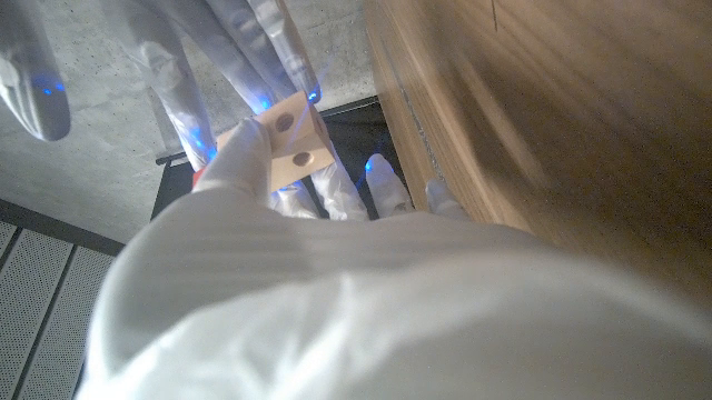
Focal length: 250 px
What is the Euclidean distance between the spot at pixel (289,91) and the block located at (292,142)?
A) 53 mm
B) 86 mm
C) 140 mm
Answer: B
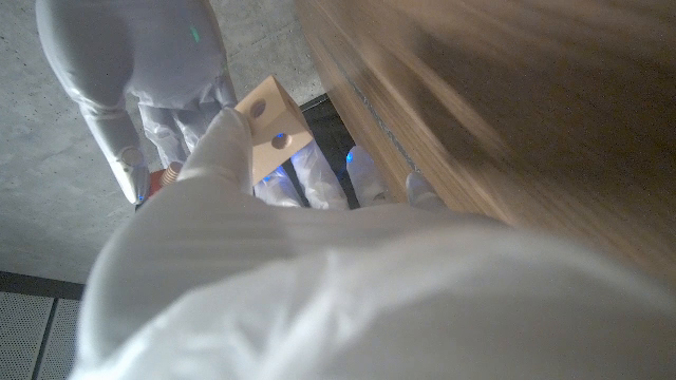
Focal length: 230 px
What is the Euclidean distance between the spot at pixel (132,190) and the block located at (273,120)?
A) 211 mm
B) 125 mm
Answer: B
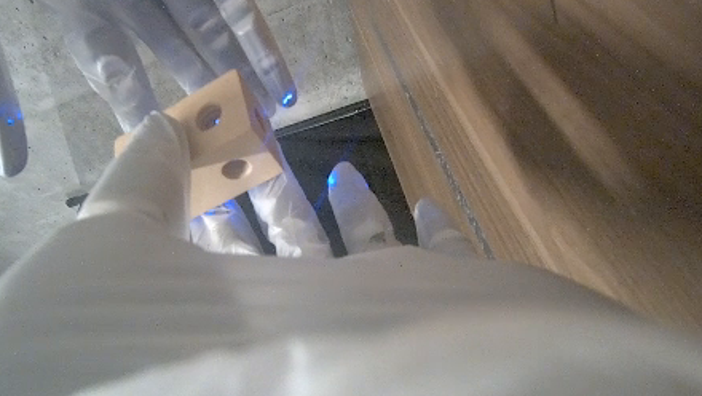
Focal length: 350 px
What is the Euclidean distance between the spot at pixel (602,40) and the spot at pixel (69,122)?
A) 481 mm
B) 981 mm
C) 1999 mm
D) 4075 mm
Answer: B
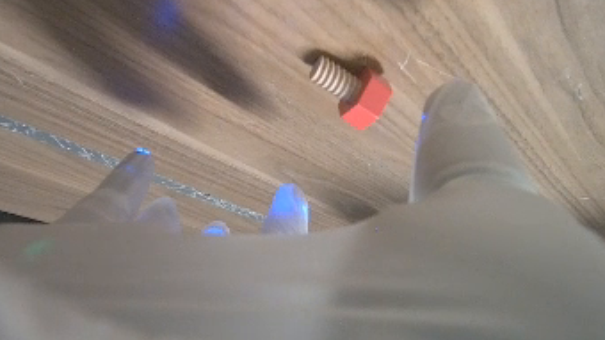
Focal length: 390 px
What is the Euclidean distance between the tan threaded shank located at (349,86) and the spot at pixel (200,150)?
A) 57 mm
B) 126 mm
C) 39 mm
D) 85 mm
Answer: B
